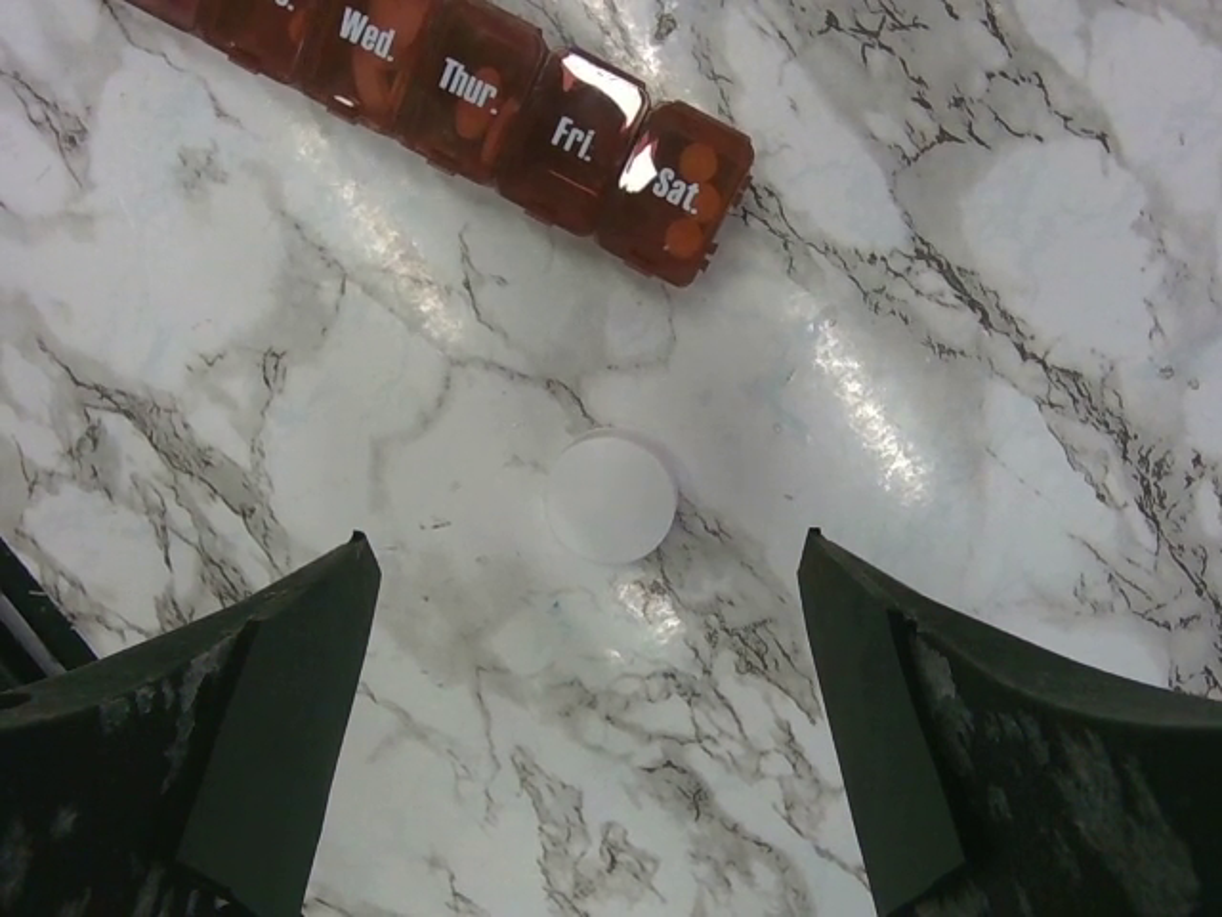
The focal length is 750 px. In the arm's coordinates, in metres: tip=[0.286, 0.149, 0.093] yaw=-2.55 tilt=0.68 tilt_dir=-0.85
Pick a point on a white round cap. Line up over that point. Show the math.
White round cap: at (613, 495)
Where the gripper would land: (620, 482)
Gap right in the picture: about -0.001 m
Gap up in the picture: about -0.004 m
Picture right, in the arm's axes = (cos(yaw), sin(yaw)) = (cos(-2.55), sin(-2.55)) = (-0.830, -0.558)
Picture up, in the arm's axes = (-sin(yaw), cos(yaw)) = (0.558, -0.830)
Move = gap right * picture right + gap up * picture up = -0.001 * (-0.830, -0.558) + (-0.004) * (0.558, -0.830) = (-0.001, 0.004) m
New position = tip + move = (0.286, 0.149) + (-0.001, 0.004) = (0.285, 0.153) m
Length of the move = sqrt((-0.001)^2 + 0.004^2) = 0.004 m
Lined up already (within 0.02 m)? 0.004 < 0.02, so yes
